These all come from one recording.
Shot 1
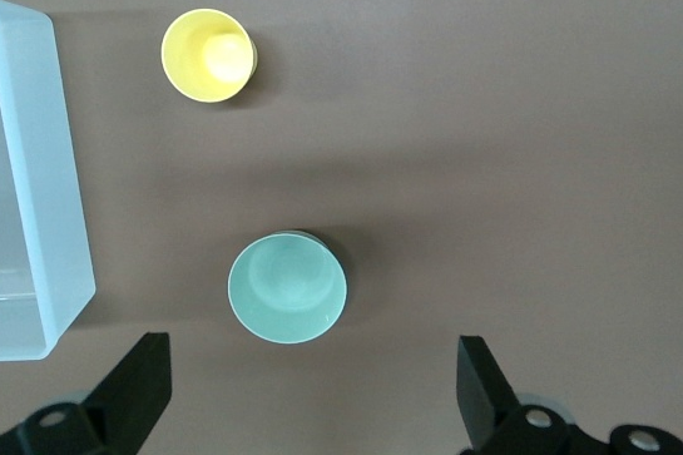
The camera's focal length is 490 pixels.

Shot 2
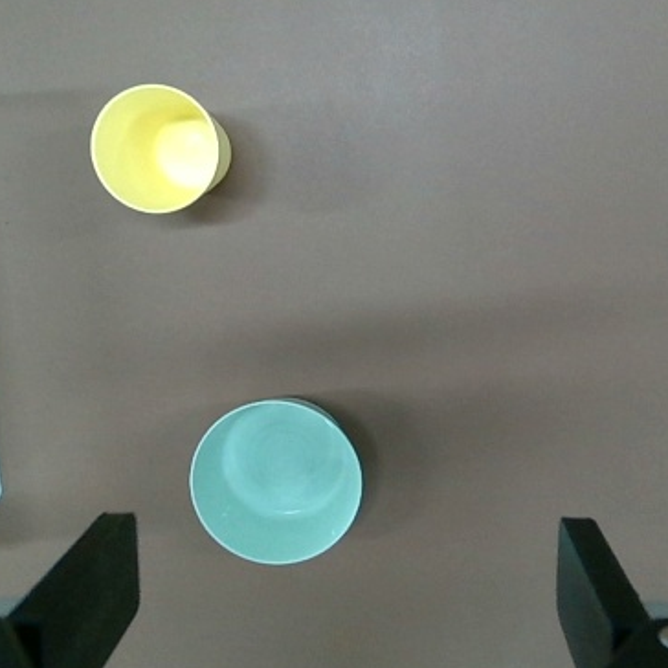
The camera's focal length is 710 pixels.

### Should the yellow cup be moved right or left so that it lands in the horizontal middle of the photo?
right

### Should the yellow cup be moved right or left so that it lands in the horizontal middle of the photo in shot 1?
right

